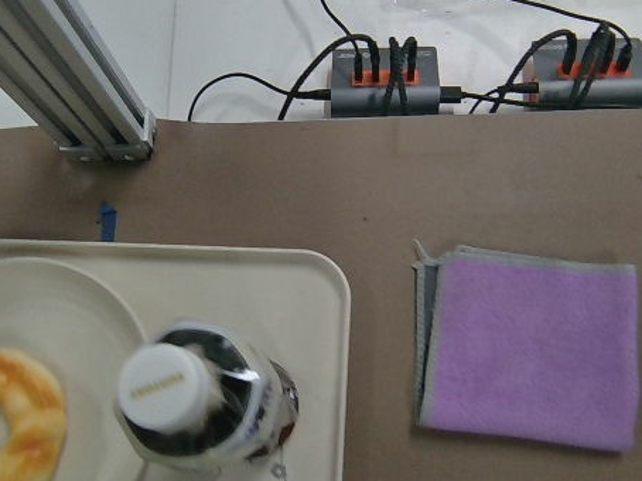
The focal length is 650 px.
Depth of point (60,326) from the viewer? Answer in a sentence.

It's 44.0 centimetres away.

Under 200 centimetres from the camera, point (143,47)? Return a boolean.

true

Given point (280,88) and point (118,338), return the one closer to the camera. Tell me briefly.

Looks like point (118,338).

If I'm looking through this camera, how far away is point (112,474)? Answer in a sentence.

Point (112,474) sits about 40.9 centimetres away.

Given 34 centimetres, is point (456,207) nearer the camera than that? Return a boolean.

false

